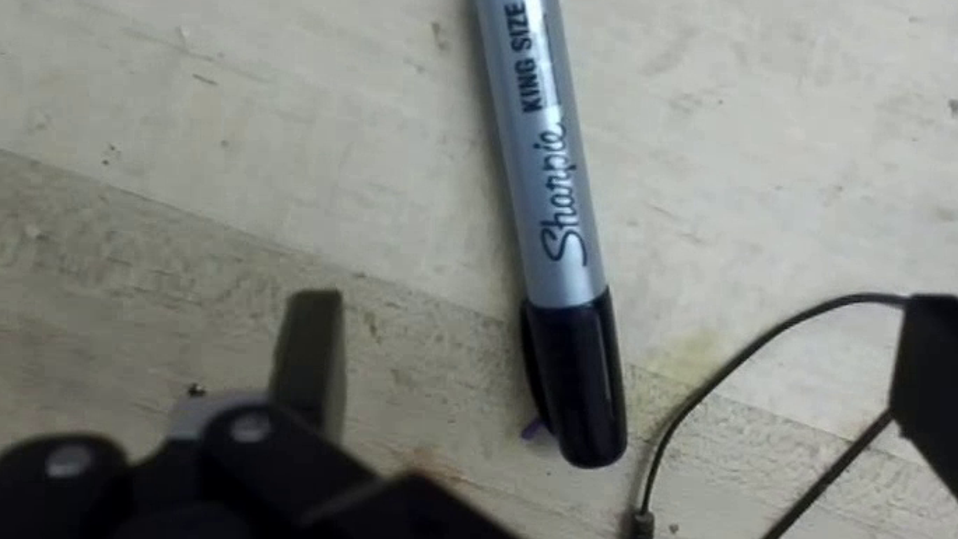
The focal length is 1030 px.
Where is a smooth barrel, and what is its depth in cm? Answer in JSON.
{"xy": [539, 136], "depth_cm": 25.8}
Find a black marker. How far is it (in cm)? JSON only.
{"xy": [551, 213], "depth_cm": 26.3}
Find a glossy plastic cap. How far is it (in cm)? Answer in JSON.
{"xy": [575, 380], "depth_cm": 27.7}
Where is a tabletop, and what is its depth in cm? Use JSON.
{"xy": [20, 25], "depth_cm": 27.1}
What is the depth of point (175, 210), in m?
0.28
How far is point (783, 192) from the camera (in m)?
0.28
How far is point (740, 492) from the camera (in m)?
0.31
